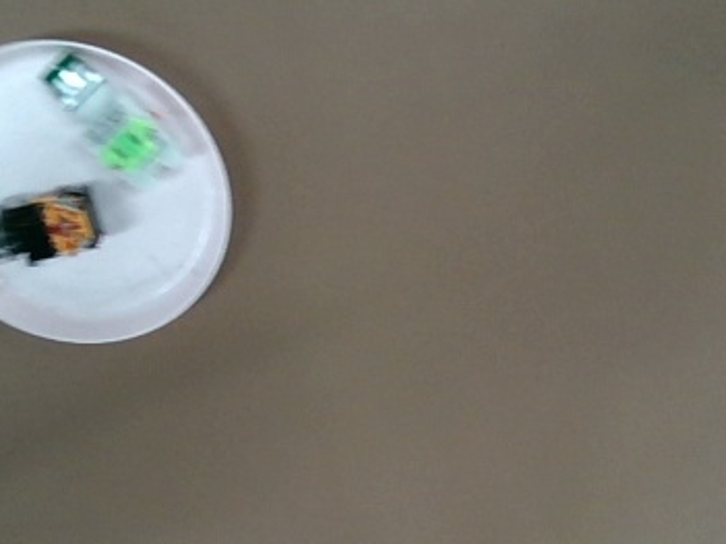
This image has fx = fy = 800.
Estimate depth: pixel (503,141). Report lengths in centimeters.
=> I'd say 50.5 centimeters.
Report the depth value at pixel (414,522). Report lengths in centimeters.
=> The depth is 60.8 centimeters.
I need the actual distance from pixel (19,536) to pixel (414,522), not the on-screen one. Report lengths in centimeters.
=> They're about 30.1 centimeters apart.
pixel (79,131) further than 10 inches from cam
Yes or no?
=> Yes.
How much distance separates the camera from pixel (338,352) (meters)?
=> Its depth is about 0.549 meters.
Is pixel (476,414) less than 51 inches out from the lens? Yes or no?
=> Yes.
